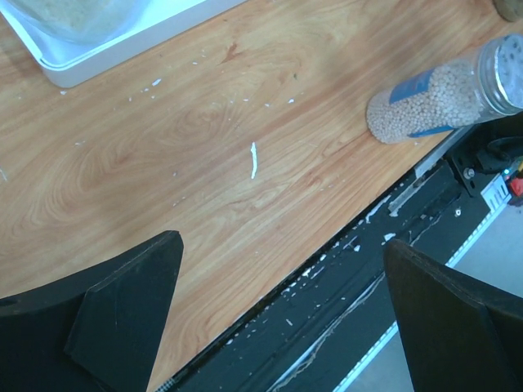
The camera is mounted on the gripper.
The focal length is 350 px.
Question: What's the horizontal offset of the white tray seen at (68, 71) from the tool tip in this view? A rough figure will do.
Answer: Left by 15 centimeters

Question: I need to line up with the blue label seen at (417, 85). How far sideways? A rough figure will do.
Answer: Right by 12 centimeters

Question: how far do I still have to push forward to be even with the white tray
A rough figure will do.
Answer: 14 centimeters

